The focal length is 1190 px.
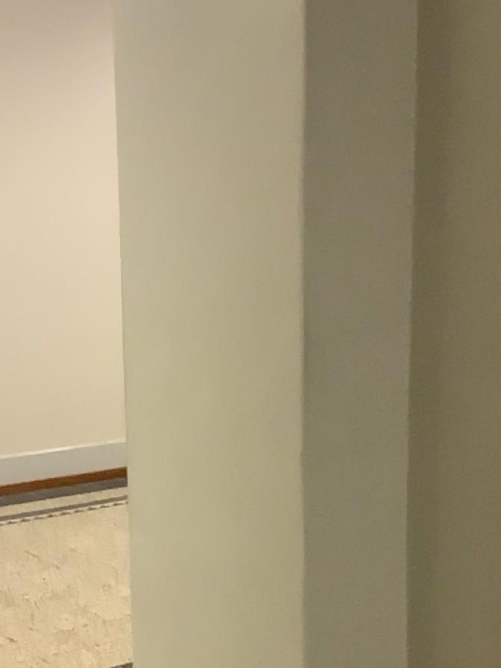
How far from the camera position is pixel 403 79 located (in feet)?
8.80

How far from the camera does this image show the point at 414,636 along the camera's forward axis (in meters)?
2.87

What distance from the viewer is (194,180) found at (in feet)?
9.54

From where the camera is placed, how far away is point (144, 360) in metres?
3.08

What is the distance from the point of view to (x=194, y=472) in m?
3.00

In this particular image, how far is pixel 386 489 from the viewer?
2.78 meters

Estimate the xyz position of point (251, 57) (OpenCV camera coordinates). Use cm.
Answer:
(0, -60, 268)

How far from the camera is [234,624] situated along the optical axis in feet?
9.54

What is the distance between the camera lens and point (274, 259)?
2677mm

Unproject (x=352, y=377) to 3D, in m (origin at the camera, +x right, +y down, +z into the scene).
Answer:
(0.23, 0.10, 2.69)

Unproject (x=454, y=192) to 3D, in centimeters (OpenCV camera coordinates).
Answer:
(44, -31, 268)

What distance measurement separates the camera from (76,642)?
4.18 meters
